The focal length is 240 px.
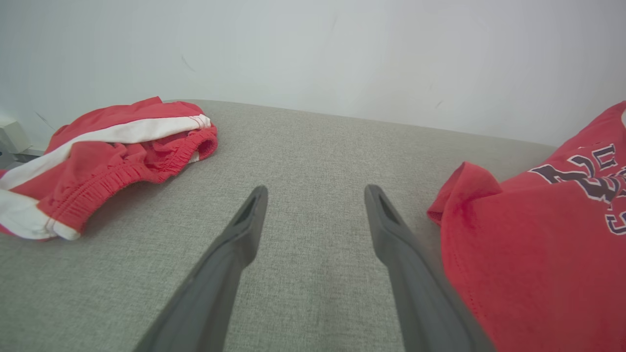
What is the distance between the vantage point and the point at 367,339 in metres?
0.14

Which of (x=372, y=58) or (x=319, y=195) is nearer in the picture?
(x=319, y=195)

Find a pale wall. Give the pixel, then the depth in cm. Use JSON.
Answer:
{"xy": [342, 54], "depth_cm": 49.4}

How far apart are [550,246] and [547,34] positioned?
0.56 m

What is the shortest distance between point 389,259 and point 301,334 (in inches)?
3.55

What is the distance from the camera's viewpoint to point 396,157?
0.942 ft

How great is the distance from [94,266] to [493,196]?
0.28m

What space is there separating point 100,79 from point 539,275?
0.83 m

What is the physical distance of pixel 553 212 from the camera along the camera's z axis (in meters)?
0.16

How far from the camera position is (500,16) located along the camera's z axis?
17.25 inches

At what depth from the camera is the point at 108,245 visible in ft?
0.54

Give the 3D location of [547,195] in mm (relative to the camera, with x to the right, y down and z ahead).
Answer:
(167, 6, 162)

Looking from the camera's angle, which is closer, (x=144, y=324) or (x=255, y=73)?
(x=144, y=324)

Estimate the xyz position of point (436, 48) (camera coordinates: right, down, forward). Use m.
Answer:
(0.255, -0.289, 0.478)

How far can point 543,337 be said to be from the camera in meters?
0.12

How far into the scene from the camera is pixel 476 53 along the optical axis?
0.48 meters

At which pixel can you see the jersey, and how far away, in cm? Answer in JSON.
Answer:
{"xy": [528, 244], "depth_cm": 15.0}

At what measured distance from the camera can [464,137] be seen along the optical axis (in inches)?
14.64

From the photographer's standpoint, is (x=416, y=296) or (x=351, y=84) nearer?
(x=416, y=296)
